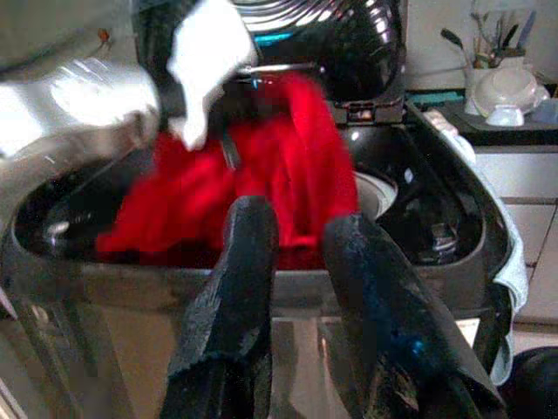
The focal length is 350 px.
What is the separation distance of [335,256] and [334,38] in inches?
23.59

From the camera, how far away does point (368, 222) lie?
9.1 centimetres

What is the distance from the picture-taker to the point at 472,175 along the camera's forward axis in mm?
415

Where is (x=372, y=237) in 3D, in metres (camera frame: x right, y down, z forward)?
(0.022, 0.007, 0.082)

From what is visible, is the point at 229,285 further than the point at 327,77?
No

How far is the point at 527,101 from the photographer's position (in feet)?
3.65

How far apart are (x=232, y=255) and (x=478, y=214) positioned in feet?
1.18

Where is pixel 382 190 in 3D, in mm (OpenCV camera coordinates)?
(158, -23, 544)

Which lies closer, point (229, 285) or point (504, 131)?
point (229, 285)

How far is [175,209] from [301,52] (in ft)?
1.24

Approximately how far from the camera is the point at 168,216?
396 mm

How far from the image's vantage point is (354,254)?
0.259ft

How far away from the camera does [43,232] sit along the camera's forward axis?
414 mm

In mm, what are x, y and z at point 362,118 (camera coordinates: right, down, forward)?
(157, -165, 668)

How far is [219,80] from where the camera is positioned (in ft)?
0.95

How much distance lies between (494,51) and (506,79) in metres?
0.18

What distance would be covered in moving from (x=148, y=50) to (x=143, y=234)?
16.41 inches

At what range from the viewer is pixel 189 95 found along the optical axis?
11.10 inches

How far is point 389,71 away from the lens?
2.060 ft

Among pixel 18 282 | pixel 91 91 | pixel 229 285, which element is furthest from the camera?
pixel 18 282

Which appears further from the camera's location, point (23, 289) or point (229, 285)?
point (23, 289)

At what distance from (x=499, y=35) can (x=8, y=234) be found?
5.213ft

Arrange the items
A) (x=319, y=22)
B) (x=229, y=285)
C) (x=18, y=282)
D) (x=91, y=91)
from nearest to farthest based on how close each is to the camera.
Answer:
(x=229, y=285) < (x=91, y=91) < (x=18, y=282) < (x=319, y=22)
